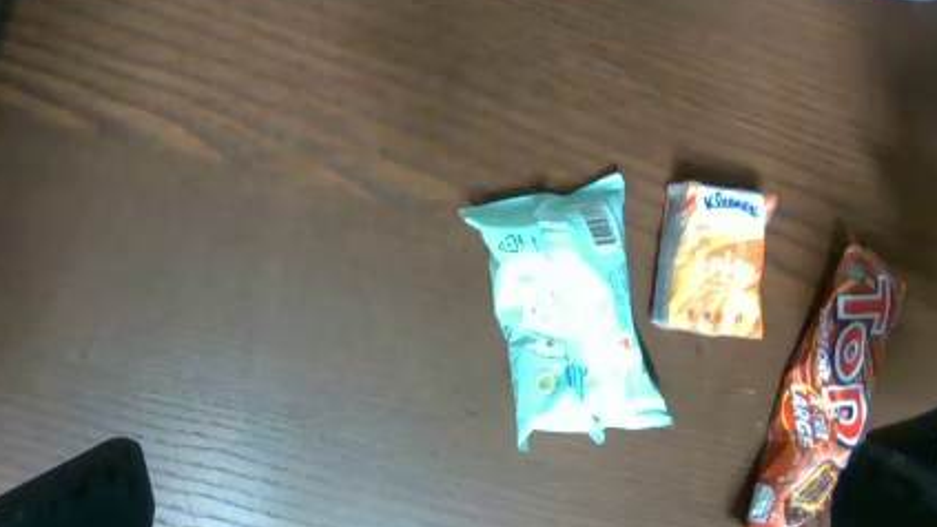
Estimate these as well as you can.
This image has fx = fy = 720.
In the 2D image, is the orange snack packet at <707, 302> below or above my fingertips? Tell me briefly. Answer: The orange snack packet at <707, 302> appears above the fingertips in the 2D image.
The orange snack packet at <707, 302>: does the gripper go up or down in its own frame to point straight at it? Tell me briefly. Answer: It's down in the gripper's frame.
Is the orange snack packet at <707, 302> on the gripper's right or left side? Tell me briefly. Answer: That's right.
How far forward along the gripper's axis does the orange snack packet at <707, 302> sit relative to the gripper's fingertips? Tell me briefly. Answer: Still 22.6 centimetres.
